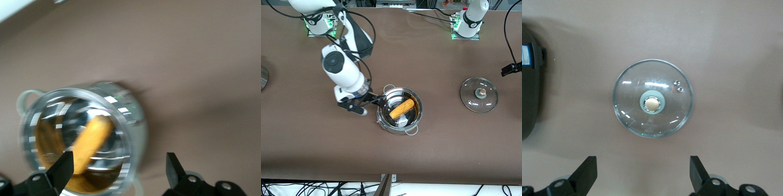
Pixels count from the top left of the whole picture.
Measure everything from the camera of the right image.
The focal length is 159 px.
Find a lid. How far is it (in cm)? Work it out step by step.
Location: (632, 85)
Edge pixels: (613, 98), (692, 98)
Size in pixels = 692 - 613 = 79 px
Real size: about 23.9 cm
Distance from the camera = focal length * real size / size in pixels = 159 * 23.9 / 79 = 48.1 cm
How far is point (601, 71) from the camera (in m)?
0.462
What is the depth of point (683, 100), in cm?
47.4
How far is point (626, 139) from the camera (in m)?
0.507
